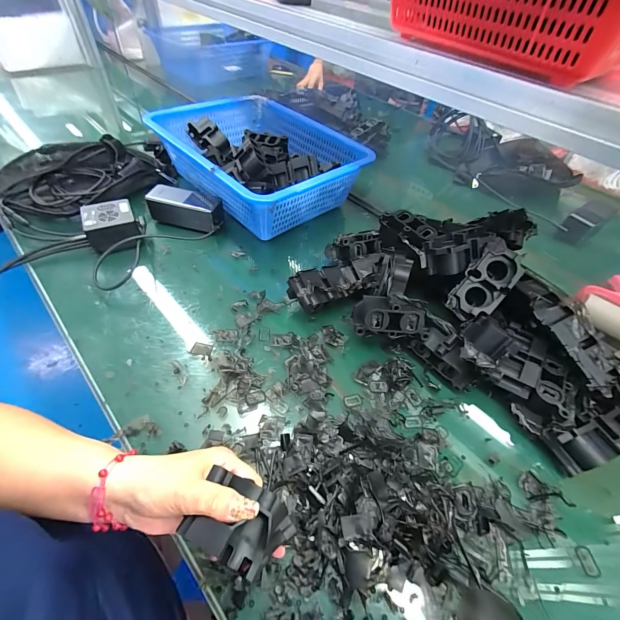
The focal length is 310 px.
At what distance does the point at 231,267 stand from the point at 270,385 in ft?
0.812

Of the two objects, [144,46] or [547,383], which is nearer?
[547,383]

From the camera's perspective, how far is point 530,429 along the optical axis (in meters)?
0.382

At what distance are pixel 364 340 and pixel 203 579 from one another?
1.067 ft

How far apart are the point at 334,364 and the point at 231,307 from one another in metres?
0.182

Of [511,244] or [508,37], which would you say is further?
[511,244]

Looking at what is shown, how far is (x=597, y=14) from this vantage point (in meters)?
0.242

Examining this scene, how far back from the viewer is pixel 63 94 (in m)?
1.194

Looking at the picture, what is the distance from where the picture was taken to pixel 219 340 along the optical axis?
0.439 meters

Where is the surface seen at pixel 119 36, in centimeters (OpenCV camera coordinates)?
(-83.6, -120.1, 135.0)

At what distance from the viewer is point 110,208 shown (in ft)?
1.748

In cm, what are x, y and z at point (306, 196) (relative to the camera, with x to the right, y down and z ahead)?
(-0.6, -20.4, 55.1)

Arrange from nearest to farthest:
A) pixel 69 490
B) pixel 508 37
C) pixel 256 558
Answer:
pixel 256 558 → pixel 69 490 → pixel 508 37

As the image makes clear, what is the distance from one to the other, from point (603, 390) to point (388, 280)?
0.300 meters

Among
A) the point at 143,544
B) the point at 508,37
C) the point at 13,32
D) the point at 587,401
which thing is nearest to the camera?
the point at 508,37

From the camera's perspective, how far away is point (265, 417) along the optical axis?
0.374 m

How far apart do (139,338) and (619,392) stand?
2.074ft

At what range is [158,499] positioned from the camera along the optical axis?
223 mm

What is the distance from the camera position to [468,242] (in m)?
0.419

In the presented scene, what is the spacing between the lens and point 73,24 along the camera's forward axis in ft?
3.753

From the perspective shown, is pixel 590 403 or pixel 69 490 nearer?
pixel 69 490

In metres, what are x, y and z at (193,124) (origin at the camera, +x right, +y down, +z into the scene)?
(-0.251, -0.401, 0.665)

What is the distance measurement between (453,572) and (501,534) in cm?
7.7
